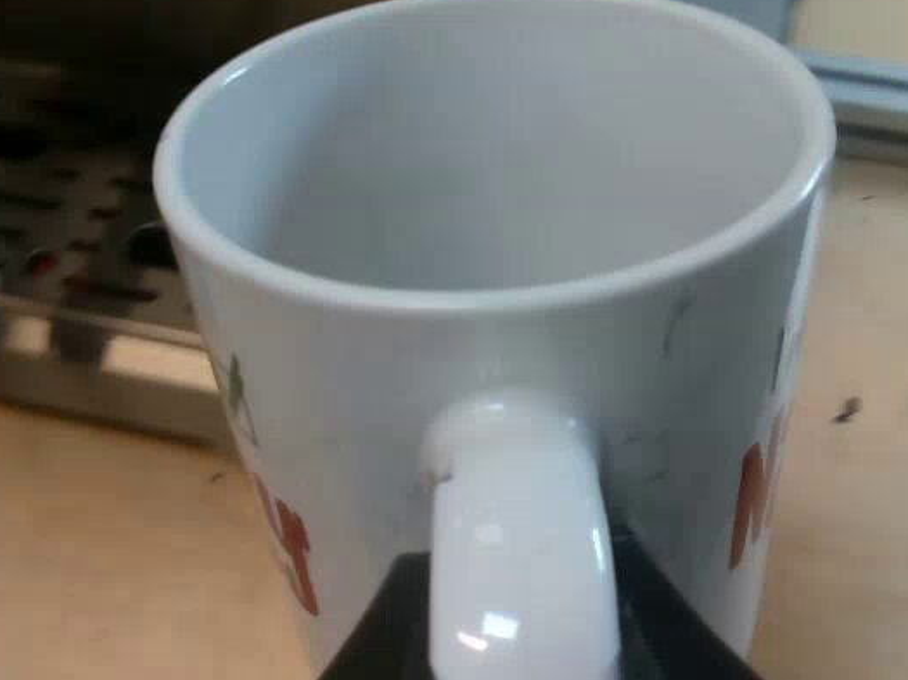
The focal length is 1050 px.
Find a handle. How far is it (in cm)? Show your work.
Location: (523, 603)
Edge pixels: (430, 589), (613, 581)
Apparent span = √((613 − 430)² + (589 − 581)²) = 183 px
Real span ≈ 1.6 cm
Distance = focal length × real span ÷ apparent span = 1050 × 1.6 ÷ 183 = 9.2 cm
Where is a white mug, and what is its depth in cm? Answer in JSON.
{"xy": [497, 230], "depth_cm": 17.6}
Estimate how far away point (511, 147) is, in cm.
16.7
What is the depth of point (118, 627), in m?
0.369
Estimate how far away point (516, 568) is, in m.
0.093
